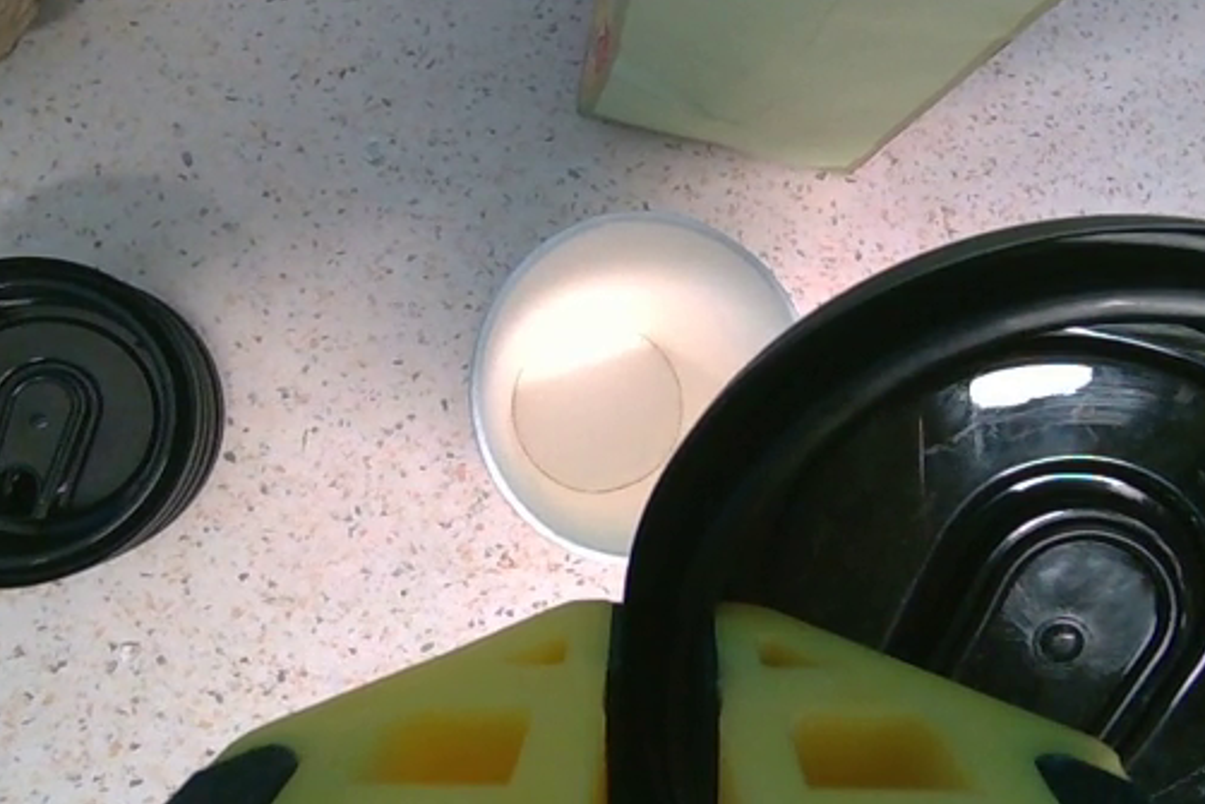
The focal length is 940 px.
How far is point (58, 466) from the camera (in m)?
0.269
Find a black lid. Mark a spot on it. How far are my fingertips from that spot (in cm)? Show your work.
Where the fingertips would meet: pixel (663, 651), depth ≈ 9.3 cm
Black lid: pixel (51, 394), depth ≈ 27.0 cm
Ahead = object depth - fingertip depth = 27.0 - 9.3 = 17.7 cm
Right of the fingertips ≈ -17.6 cm
Down from the fingertips ≈ -0.9 cm
Total distance = √(ahead² + right² + down²) = √(17.7² + (-17.6)² + (-0.9)²) = 25.0 cm
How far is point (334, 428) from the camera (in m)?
0.322
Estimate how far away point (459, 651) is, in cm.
7.8
